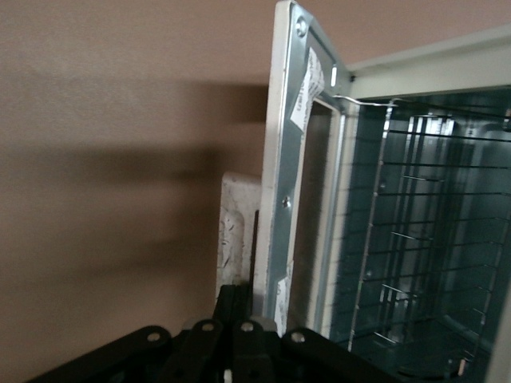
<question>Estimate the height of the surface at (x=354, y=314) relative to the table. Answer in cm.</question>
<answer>3.8 cm.</answer>
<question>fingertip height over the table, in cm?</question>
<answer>13.3 cm.</answer>
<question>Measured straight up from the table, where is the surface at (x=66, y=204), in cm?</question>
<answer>0.0 cm.</answer>
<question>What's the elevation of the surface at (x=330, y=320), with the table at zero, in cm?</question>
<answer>4.3 cm.</answer>
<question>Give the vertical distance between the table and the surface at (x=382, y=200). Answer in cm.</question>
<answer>4.0 cm.</answer>
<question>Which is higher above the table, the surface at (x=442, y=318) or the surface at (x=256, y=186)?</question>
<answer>The surface at (x=256, y=186).</answer>
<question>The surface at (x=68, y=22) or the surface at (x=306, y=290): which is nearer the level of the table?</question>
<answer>The surface at (x=68, y=22).</answer>
